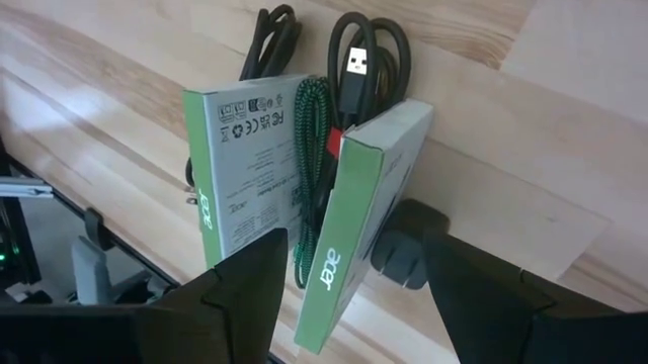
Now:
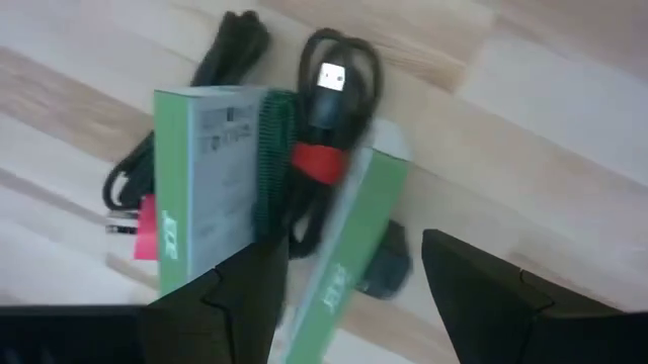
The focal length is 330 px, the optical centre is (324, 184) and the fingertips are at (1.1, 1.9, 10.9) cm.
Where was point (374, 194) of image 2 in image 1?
[352, 181]
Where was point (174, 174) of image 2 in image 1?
[202, 158]
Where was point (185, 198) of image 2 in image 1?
[211, 179]
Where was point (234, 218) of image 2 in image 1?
[270, 196]
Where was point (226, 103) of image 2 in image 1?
[248, 96]
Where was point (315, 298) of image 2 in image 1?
[313, 278]
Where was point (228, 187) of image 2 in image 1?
[260, 169]
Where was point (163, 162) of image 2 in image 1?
[194, 149]
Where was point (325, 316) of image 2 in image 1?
[324, 293]
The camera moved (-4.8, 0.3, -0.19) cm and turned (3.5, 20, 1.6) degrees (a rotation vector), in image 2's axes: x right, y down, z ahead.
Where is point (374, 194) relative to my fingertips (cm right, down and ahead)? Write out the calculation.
Match in image 1: (352, 181)
Lens distortion: small
Corrected for the turn = (352, 181) rotated by (-3.5, -20, -1.6) degrees = (235, 202)
Parallax in x = 235 − 374 = -139 px
Pixels from centre = 235 − 324 = -89 px
Depth = (focal length × move right − pixels from centre × move ahead) / parallax = (330 × (-4.8) − (-89) × (-0.19)) / (-139) = (-1584 − 16.91) / (-139) = -1600.91 / (-139) = 11.5 cm
Right of the camera = (x − centre x) × depth / focal length = (374 − 324) × 11.5 / 330 = 1.7 cm
Down from the camera = (y − centre y) × depth / focal length = (194 − 184) × 11.5 / 330 = 0.3 cm
Offset = (right, down, depth) − fingertips = (1.7, 0.3, 11.5) − (1.1, 1.9, 10.9) = (0.6, -1.6, 0.6) cm
Between the fingers? maybe
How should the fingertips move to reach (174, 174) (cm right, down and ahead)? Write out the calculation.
Match in image 1: (202, 158)
Lens distortion: small
Corrected for the turn = (202, 158) rotated by (-3.5, -20, -1.6) degrees = (44, 181)
Parallax in x = 44 − 174 = -130 px
Pixels from centre = 44 − 324 = -280 px
Depth = (focal length × move right − pixels from centre × move ahead) / parallax = (330 × (-4.8) − (-280) × (-0.19)) / (-130) = (-1584 − 53.2) / (-130) = -1637.2 / (-130) = 12.6 cm
Right of the camera = (x − centre x) × depth / focal length = (174 − 324) × 12.6 / 330 = -5.7 cm
Down from the camera = (y − centre y) × depth / focal length = (174 − 184) × 12.6 / 330 = -0.4 cm
Offset = (right, down, depth) − fingertips = (-5.7, -0.4, 12.6) − (1.1, 1.9, 10.9) = (-6.8, -2.3, 1.7) cm
Between the fingers? no
